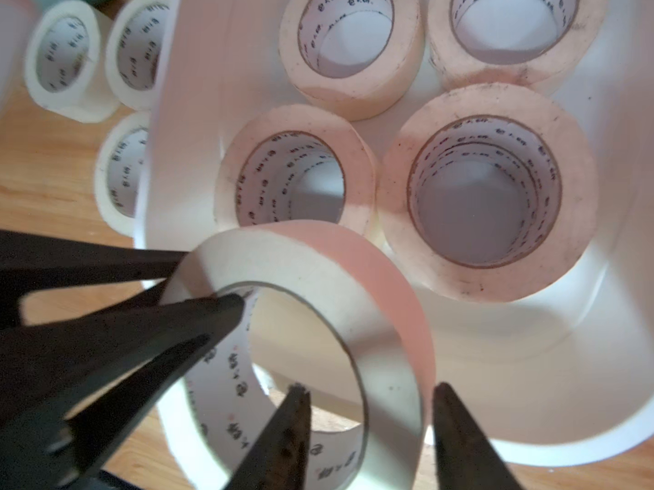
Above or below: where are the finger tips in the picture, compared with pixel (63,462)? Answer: above
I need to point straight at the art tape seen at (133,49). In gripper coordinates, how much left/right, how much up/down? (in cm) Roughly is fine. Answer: left: 25 centimetres, up: 10 centimetres
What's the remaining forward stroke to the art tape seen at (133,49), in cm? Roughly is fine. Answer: 30 centimetres
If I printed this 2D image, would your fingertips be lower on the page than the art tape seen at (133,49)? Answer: yes
